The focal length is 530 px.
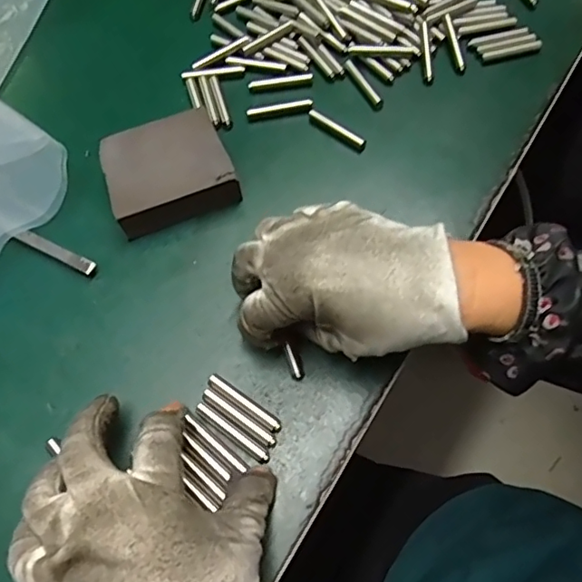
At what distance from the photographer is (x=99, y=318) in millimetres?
328

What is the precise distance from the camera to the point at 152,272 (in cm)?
33.9

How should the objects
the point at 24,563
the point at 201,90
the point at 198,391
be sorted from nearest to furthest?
1. the point at 24,563
2. the point at 198,391
3. the point at 201,90

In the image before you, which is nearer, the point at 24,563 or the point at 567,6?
the point at 24,563

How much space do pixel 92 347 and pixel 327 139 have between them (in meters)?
0.215

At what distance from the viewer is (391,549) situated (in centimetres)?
41.6

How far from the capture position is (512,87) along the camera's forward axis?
40.1cm

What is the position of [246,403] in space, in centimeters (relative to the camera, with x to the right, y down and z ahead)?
(-2.5, 6.3, 29.7)

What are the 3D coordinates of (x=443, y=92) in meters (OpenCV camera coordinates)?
(0.115, -0.150, 0.400)

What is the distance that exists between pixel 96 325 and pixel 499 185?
27.9 centimetres

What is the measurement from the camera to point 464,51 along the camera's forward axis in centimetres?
41.5

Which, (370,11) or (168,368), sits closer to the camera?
(168,368)

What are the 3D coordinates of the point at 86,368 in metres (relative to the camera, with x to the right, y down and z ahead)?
(-0.121, 0.046, 0.315)

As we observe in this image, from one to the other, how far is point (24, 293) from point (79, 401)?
0.277 feet

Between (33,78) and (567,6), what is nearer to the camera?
(567,6)

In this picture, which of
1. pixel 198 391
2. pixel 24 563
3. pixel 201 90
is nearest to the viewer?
pixel 24 563

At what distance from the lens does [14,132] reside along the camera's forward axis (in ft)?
1.032

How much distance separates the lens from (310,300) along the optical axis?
0.255 meters

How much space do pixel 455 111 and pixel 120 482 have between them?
0.333 metres

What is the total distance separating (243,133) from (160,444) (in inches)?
9.25

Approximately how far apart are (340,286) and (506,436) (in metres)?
0.929

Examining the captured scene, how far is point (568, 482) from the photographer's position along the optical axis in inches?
39.70

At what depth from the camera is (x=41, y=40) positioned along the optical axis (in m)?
0.505
